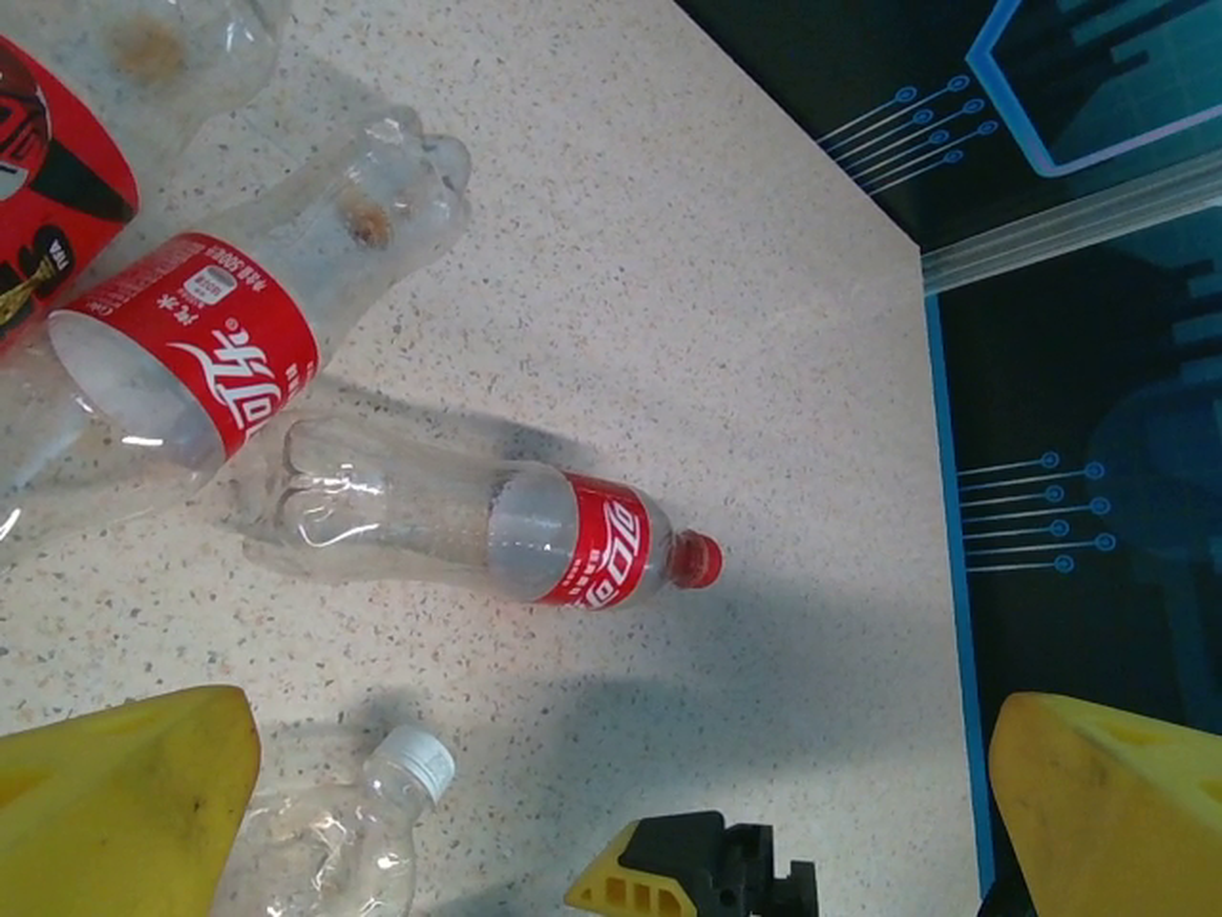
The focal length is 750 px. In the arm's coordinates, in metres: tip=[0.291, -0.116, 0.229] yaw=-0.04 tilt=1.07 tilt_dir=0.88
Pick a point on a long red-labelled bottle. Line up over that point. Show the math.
Long red-labelled bottle: pixel (111, 85)
Going straight down, the gripper lands at: (119, 700)
Error right in the picture ≈ -0.041 m
Error up in the picture ≈ 0.212 m
Picture right, in the arm's axes = (cos(yaw), sin(yaw)) = (cos(-0.04), sin(-0.04)) = (0.999, -0.040)
Picture up, in the arm's axes = (-sin(yaw), cos(yaw)) = (0.040, 0.999)
Move = error right × picture right + error up × picture up = -0.041 × (0.999, -0.040) + 0.212 × (0.040, 0.999) = (-0.032, 0.213) m
New position = tip + move = (0.291, -0.116) + (-0.032, 0.213) = (0.259, 0.097) m
Length of the move = √((-0.032)² + 0.213²) = 0.215 m
Already lined up (within 0.02 m)? 0.215 ≥ 0.02, so no
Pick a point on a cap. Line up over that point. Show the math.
Cap: pixel (409, 746)
Going straight down, the gripper lands at: (119, 700)
Error right in the picture ≈ 0.091 m
Error up in the picture ≈ -0.015 m
Picture right, in the arm's axes = (cos(yaw), sin(yaw)) = (cos(-0.04), sin(-0.04)) = (0.999, -0.040)
Picture up, in the arm's axes = (-sin(yaw), cos(yaw)) = (0.040, 0.999)
Move = error right × picture right + error up × picture up = 0.091 × (0.999, -0.040) + (-0.015) × (0.040, 0.999) = (0.090, -0.019) m
New position = tip + move = (0.291, -0.116) + (0.090, -0.019) = (0.381, -0.135) m
Length of the move = √(0.090² + (-0.019)²) = 0.092 m
Already lined up (within 0.02 m)? 0.092 ≥ 0.02, so no
